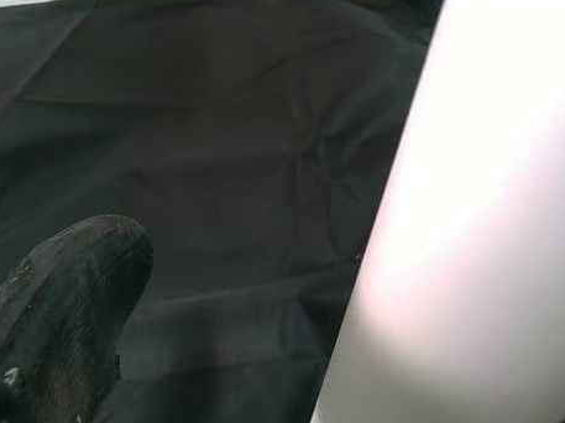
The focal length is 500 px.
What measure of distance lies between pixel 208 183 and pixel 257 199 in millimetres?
26

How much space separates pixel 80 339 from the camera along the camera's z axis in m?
0.069

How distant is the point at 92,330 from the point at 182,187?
0.147m

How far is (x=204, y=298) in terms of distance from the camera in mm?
166

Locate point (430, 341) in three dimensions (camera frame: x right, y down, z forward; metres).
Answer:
(0.018, 0.016, 0.064)

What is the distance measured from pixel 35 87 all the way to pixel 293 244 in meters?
0.246

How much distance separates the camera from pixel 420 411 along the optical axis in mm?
70

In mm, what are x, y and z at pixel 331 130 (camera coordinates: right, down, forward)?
(25, -41, 253)

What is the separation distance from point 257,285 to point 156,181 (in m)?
0.079

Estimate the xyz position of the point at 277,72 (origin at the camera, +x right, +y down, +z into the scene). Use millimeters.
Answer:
(-3, -89, 317)

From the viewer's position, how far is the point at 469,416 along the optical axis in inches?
2.65

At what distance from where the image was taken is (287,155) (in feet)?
0.772

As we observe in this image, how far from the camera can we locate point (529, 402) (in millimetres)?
65

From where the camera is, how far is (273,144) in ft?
0.802

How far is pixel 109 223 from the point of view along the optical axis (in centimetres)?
8.8

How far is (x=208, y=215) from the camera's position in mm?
200

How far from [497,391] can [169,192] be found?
0.559 feet
